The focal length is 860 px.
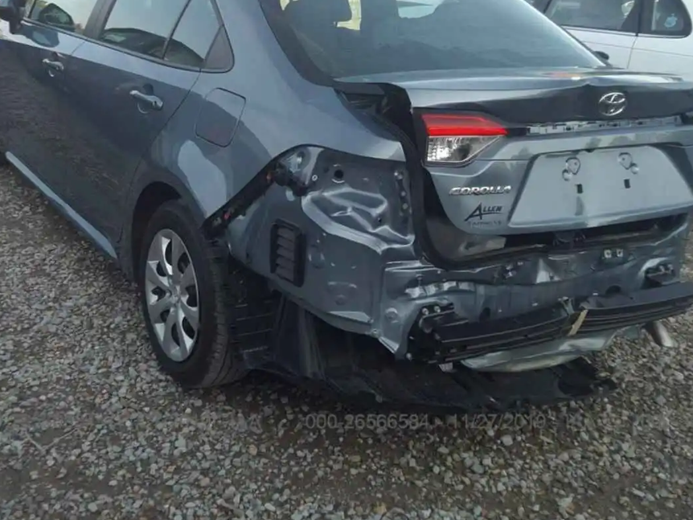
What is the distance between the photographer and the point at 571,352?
294 centimetres

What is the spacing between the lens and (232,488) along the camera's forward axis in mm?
2848

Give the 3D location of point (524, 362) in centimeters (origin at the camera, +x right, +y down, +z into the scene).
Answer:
(57, 32, 286)

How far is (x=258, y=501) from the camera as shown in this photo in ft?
9.20

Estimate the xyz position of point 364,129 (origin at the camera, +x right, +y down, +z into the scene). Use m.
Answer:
(0.05, -0.39, 2.52)

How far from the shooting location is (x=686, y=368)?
3789mm

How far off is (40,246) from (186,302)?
1.62 metres

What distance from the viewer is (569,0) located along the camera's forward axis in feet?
20.5

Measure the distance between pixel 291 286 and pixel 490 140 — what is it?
74 cm

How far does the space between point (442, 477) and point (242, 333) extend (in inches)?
32.5

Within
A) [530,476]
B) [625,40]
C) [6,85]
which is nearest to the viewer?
[530,476]

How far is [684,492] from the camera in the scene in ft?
9.94

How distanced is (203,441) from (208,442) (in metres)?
0.02

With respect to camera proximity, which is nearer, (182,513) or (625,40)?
(182,513)

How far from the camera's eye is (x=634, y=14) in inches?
227

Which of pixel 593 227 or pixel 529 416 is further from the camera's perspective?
pixel 529 416

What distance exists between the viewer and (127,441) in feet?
9.90

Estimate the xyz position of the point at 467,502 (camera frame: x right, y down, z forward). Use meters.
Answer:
(0.38, 0.77, 2.90)

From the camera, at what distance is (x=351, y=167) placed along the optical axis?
2546 mm

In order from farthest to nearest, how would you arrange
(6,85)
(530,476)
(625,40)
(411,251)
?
(625,40)
(6,85)
(530,476)
(411,251)

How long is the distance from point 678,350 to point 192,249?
2.23m

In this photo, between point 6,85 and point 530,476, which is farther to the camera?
point 6,85

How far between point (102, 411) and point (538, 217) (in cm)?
171
